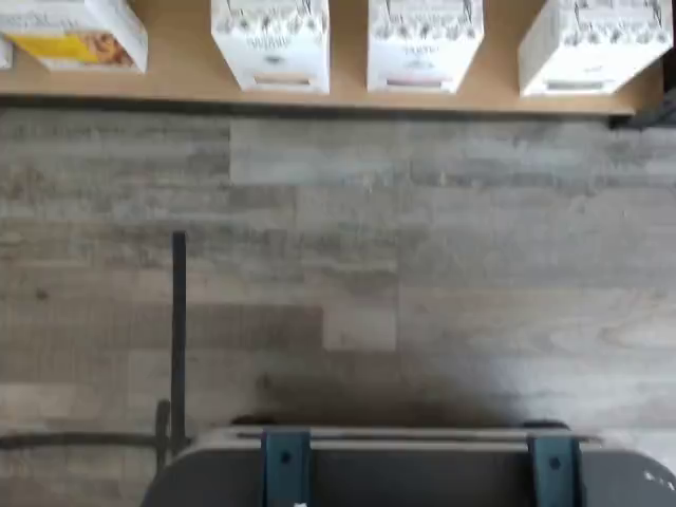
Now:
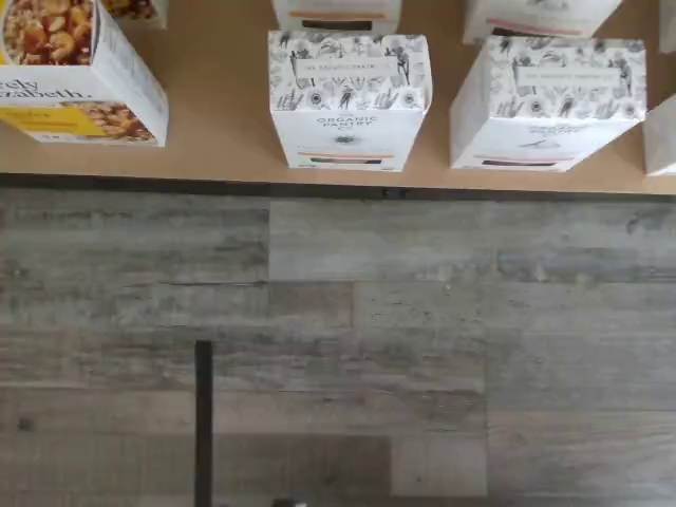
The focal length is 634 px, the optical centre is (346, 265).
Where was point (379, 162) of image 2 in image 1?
[308, 82]
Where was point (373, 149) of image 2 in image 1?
[295, 68]
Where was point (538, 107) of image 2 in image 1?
[404, 31]
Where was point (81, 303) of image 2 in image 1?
[84, 201]
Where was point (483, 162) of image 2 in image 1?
[386, 83]
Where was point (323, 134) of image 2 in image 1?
[256, 55]
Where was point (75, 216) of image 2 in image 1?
[78, 132]
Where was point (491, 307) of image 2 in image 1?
[404, 207]
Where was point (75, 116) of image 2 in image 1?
[75, 44]
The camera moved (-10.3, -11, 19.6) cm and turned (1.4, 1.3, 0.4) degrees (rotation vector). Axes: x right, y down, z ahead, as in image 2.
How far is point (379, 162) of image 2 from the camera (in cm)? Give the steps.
In image 1: (308, 82)
Lens distortion: small
Without the rotation = (308, 82) rotated by (-1.4, -1.3, -0.4) degrees = (293, 99)
Disparity in x = 293 - 379 = -86 px
Pixels from centre = 293 - 346 = -53 px
Depth = (focal length * move right - pixels from centre * move ahead) / disparity = (634 * (-10.3) - (-53) * 19.6) / (-86) = (-6530.2 - (-1038.8)) / (-86) = -5491.4 / (-86) = 63.9 cm
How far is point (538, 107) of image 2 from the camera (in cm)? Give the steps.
In image 1: (404, 31)
Lens distortion: small
Without the rotation = (404, 31) rotated by (-1.4, -1.3, -0.4) degrees = (388, 49)
Disparity in x = 388 - 538 = -150 px
Pixels from centre = 388 - 346 = 42 px
Depth = (focal length * move right - pixels from centre * move ahead) / disparity = (634 * (-10.3) - 42 * 19.6) / (-150) = (-6530.2 - 823.2) / (-150) = -7353.4 / (-150) = 49.0 cm
